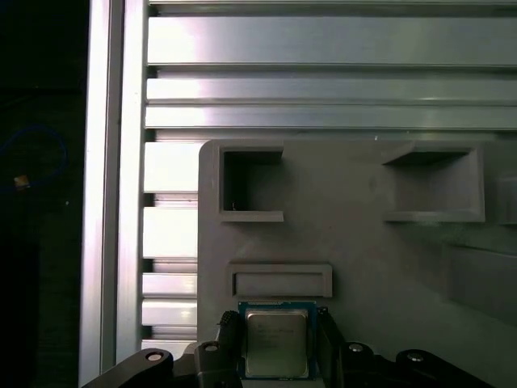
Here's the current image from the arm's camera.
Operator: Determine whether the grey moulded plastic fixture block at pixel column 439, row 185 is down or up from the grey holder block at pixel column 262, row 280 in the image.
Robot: Up
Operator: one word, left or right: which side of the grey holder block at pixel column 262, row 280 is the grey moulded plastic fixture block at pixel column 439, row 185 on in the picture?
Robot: Right
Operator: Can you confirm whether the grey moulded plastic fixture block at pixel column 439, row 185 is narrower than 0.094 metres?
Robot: Yes
